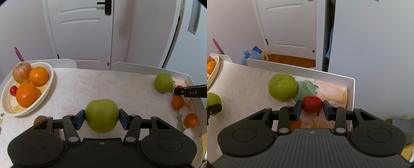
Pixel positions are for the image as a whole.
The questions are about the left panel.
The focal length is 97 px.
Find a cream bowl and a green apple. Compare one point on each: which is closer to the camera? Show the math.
Cream bowl: pixel (49, 84), depth ≈ 20.3 cm
Green apple: pixel (101, 115), depth ≈ 12.1 cm
Compare the depths: 12.1 < 20.3
Closer to the camera: green apple
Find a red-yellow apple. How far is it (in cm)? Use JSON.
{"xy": [21, 72], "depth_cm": 20.1}
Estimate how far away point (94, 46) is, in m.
1.102
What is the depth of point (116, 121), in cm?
13.0
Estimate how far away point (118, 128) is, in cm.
17.5
